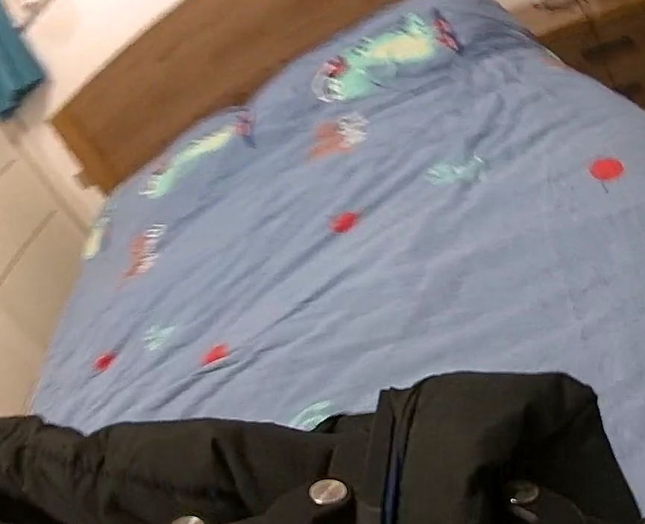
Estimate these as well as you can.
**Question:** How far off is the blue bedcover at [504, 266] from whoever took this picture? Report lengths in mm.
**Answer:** Maybe 409 millimetres.

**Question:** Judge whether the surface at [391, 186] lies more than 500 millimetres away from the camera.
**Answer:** yes

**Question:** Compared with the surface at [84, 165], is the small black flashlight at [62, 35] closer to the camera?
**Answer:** This photo doesn't show any small black flashlight.

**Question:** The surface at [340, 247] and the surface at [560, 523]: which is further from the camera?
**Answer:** That's the surface at [340, 247].

